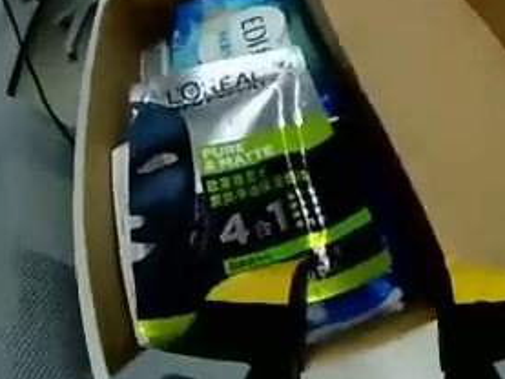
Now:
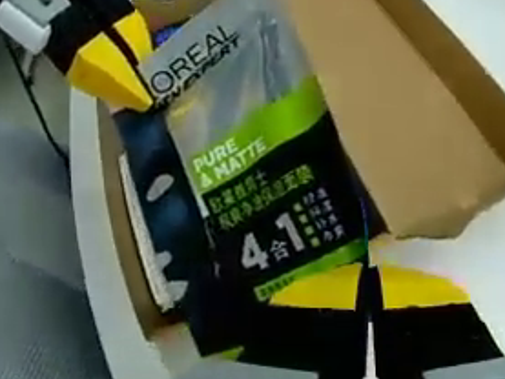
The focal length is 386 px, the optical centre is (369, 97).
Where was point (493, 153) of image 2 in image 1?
out of view
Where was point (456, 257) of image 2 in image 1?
out of view
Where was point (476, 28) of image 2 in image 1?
out of view
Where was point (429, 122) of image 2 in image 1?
out of view
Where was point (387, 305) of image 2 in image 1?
on the gripper
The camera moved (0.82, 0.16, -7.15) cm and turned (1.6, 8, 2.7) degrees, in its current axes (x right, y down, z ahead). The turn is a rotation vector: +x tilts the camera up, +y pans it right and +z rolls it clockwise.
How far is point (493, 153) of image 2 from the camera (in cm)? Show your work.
Same point in image 1: out of view, so can't triangulate
Estimated depth ~ 31.2 cm
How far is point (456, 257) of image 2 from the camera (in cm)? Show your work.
Same point in image 1: out of view, so can't triangulate
Estimated depth ~ 27.5 cm
